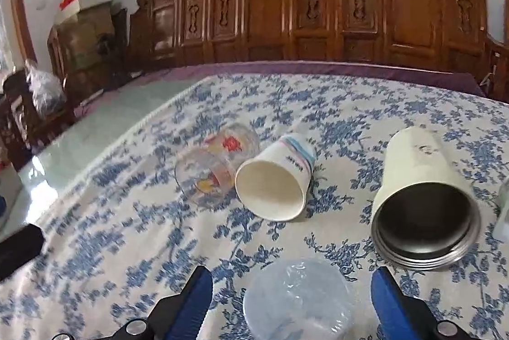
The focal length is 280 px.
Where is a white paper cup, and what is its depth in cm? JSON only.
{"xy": [271, 182], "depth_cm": 26.7}
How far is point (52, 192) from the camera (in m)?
0.383
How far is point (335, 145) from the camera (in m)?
0.383
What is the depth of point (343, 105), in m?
0.480
